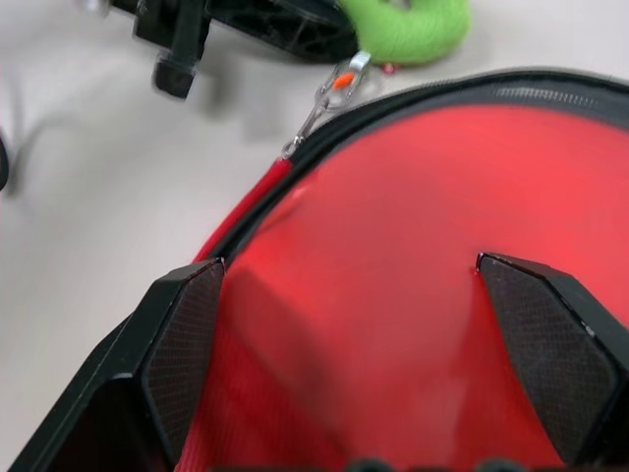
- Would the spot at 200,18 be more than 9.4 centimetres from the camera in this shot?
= Yes
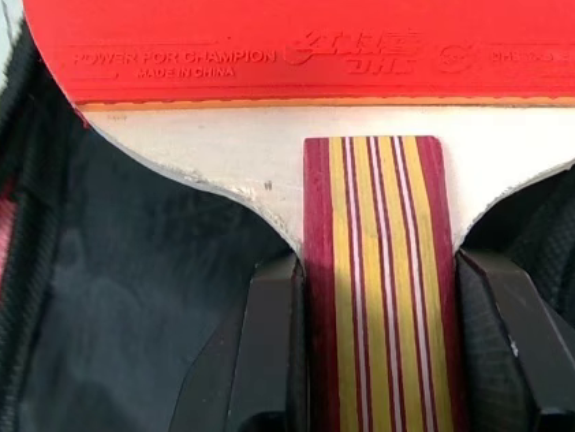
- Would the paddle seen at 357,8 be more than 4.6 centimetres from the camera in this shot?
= Yes
